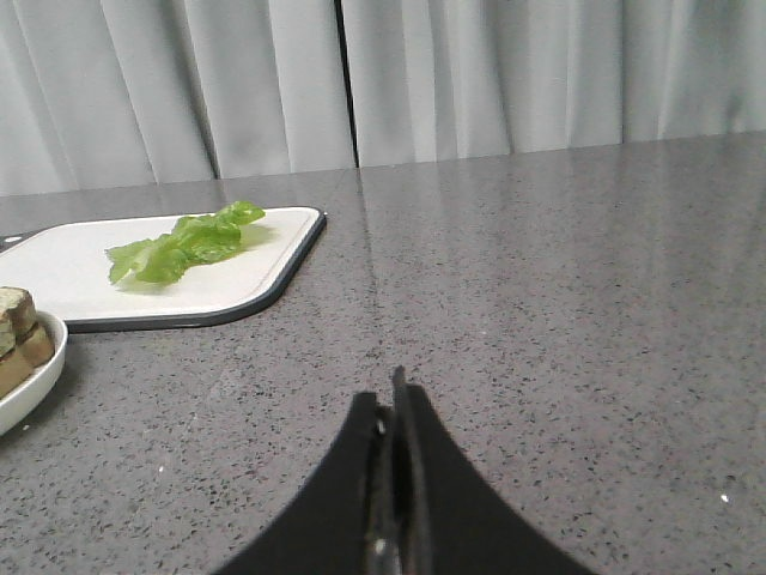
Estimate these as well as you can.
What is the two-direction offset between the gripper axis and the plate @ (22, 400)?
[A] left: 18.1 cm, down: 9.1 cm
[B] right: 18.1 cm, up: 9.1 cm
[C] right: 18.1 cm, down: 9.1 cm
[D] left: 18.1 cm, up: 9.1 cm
A
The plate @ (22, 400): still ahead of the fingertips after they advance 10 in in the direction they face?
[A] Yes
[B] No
B
